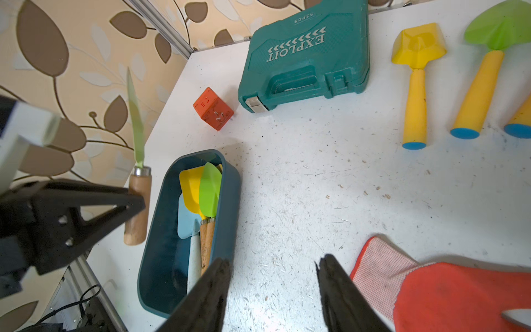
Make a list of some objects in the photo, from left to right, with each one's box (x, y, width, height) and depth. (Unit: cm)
1. dark teal plastic bin: [137, 150, 104, 168]; 33.5 cm
2. light blue spatula: [177, 194, 24, 98]; 37.4 cm
3. green plastic tool case: [238, 0, 131, 113]; 31.0 cm
4. red cloth: [350, 237, 181, 95]; 18.3 cm
5. yellow toy shovel: [392, 23, 54, 127]; 27.1 cm

